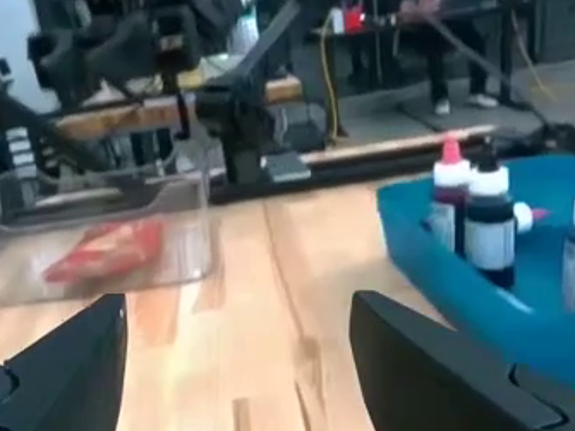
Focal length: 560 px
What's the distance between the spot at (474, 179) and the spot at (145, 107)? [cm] around 141.9 cm
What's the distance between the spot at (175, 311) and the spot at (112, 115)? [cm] around 136.0 cm
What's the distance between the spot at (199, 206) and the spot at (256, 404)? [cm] around 21.8 cm
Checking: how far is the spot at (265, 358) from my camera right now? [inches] around 16.4 in
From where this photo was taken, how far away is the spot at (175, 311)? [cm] around 49.6 cm
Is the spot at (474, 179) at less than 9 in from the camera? nope
